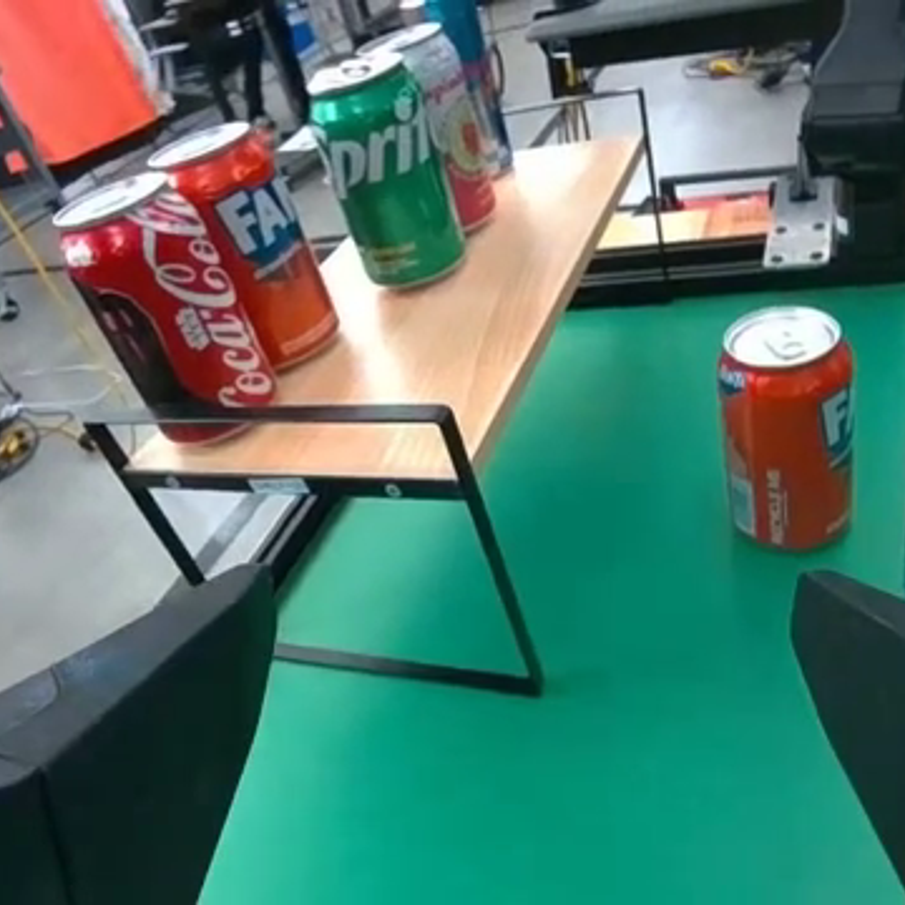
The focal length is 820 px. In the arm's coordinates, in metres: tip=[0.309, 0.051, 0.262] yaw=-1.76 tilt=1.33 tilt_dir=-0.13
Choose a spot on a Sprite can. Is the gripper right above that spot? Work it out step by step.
Sprite can: at (385, 167)
Where the gripper would land: below the image
Gap right in the image ~ -0.060 m
Gap up in the image ~ 0.374 m
Image right, in the arm's axes = (cos(yaw), sin(yaw)) = (cos(-1.76), sin(-1.76)) = (-0.188, -0.982)
Image up, in the arm's axes = (-sin(yaw), cos(yaw)) = (0.982, -0.188)
Move = gap right * image right + gap up * image up = -0.060 * (-0.188, -0.982) + 0.374 * (0.982, -0.188) = (0.379, -0.011) m
Target = tip + move = (0.309, 0.051) + (0.379, -0.011) = (0.688, 0.040) m
Length of the move = sqrt(0.379**2 + (-0.011)**2) = 0.379 m
Lined up (within 0.02 m)? 0.379 >= 0.02, so no
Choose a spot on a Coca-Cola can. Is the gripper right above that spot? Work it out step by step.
Coca-Cola can: at (149, 290)
Where the gripper would land: below the image
Gap right in the image ~ -0.158 m
Gap up in the image ~ 0.255 m
Image right, in the arm's axes = (cos(yaw), sin(yaw)) = (cos(-1.76), sin(-1.76)) = (-0.188, -0.982)
Image up, in the arm's axes = (-sin(yaw), cos(yaw)) = (0.982, -0.188)
Move = gap right * image right + gap up * image up = -0.158 * (-0.188, -0.982) + 0.255 * (0.982, -0.188) = (0.280, 0.107) m
Target = tip + move = (0.309, 0.051) + (0.280, 0.107) = (0.589, 0.158) m
Length of the move = sqrt(0.280**2 + 0.107**2) = 0.300 m
Lined up (within 0.02 m)? 0.300 >= 0.02, so no
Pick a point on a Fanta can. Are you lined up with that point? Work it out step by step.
Fanta can: at (247, 230)
Where the gripper would land: below the image
Gap right in the image ~ -0.127 m
Gap up in the image ~ 0.318 m
Image right, in the arm's axes = (cos(yaw), sin(yaw)) = (cos(-1.76), sin(-1.76)) = (-0.188, -0.982)
Image up, in the arm's axes = (-sin(yaw), cos(yaw)) = (0.982, -0.188)
Move = gap right * image right + gap up * image up = -0.127 * (-0.188, -0.982) + 0.318 * (0.982, -0.188) = (0.336, 0.065) m
Target = tip + move = (0.309, 0.051) + (0.336, 0.065) = (0.645, 0.116) m
Length of the move = sqrt(0.336**2 + 0.065**2) = 0.342 m
Lined up (within 0.02 m)? 0.342 >= 0.02, so no
